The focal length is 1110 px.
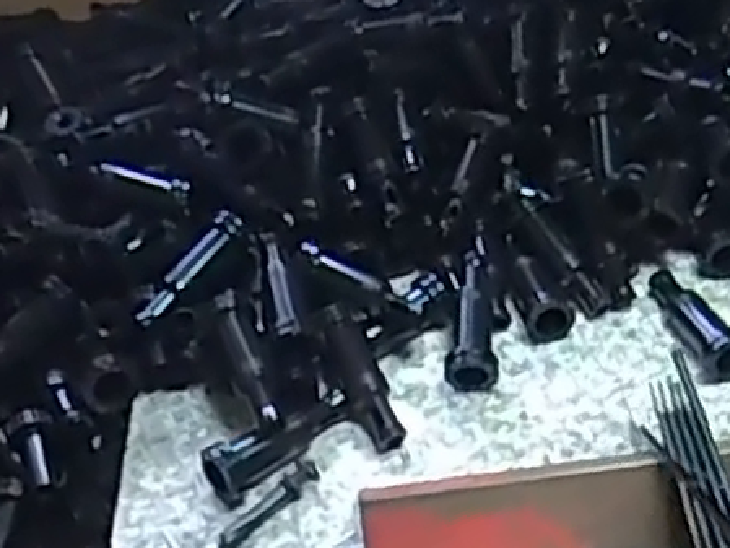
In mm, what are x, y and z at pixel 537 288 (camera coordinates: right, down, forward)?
(83, 7, 531)

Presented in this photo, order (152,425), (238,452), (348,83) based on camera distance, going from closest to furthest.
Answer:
(238,452), (152,425), (348,83)

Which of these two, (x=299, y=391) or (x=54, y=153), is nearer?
(x=299, y=391)

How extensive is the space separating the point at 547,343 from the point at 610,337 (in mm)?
31

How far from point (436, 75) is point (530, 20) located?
6.2 centimetres

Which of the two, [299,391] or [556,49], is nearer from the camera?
[299,391]

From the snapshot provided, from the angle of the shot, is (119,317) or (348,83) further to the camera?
(348,83)

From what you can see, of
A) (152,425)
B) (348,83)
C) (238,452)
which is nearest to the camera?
(238,452)

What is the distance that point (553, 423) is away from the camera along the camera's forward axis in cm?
48.5

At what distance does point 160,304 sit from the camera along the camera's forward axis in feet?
1.646

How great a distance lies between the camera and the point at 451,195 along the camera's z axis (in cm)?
56.6

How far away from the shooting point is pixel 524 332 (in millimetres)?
525

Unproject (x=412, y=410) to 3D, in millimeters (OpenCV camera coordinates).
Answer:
(21, 61, 500)

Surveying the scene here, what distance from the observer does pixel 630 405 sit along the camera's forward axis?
48.8 cm

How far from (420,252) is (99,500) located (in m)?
0.197

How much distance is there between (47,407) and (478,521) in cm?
19.3

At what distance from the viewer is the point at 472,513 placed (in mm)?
428

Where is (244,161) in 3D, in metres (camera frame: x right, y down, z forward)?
(-0.058, -0.055, 0.543)

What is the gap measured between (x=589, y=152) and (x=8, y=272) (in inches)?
11.23

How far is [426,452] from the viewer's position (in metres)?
0.480

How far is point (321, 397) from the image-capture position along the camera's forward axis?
19.54 inches

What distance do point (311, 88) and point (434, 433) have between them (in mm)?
199

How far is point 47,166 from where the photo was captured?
548 mm
